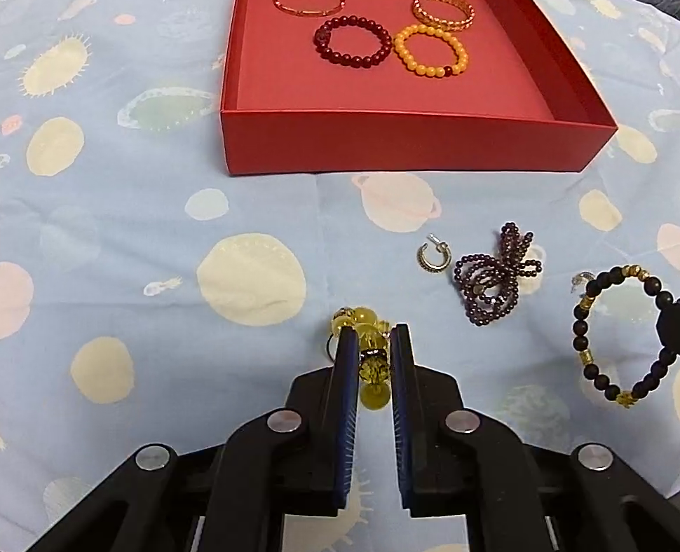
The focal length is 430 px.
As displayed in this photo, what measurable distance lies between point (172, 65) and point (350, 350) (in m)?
0.259

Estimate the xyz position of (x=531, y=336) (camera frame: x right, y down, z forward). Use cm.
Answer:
(10.2, 3.5, 21.5)

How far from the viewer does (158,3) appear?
29.7cm

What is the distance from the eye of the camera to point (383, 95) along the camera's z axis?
10.76 inches

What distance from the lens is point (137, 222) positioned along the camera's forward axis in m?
0.216

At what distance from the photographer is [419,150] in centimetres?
22.9

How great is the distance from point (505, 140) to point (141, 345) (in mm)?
224

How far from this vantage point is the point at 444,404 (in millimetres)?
89

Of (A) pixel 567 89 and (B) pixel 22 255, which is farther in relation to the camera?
(A) pixel 567 89

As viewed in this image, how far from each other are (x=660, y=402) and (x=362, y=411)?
0.185m

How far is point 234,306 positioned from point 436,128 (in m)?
0.138

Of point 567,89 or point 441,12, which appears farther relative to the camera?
point 441,12

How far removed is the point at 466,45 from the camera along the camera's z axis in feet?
1.021

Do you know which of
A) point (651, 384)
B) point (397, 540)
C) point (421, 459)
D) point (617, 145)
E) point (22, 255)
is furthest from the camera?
point (617, 145)

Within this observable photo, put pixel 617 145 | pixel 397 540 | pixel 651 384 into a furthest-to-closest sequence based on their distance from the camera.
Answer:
pixel 617 145 > pixel 397 540 > pixel 651 384

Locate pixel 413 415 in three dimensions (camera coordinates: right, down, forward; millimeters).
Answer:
(15, 29, 85)

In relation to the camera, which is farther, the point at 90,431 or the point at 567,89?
the point at 567,89

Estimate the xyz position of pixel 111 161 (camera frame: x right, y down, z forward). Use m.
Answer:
(-0.140, -0.065, 0.229)

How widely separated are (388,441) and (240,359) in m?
0.077

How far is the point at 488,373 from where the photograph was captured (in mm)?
205

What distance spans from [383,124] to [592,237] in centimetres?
15.8

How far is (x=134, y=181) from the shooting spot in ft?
0.741

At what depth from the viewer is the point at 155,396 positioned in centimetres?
18.3
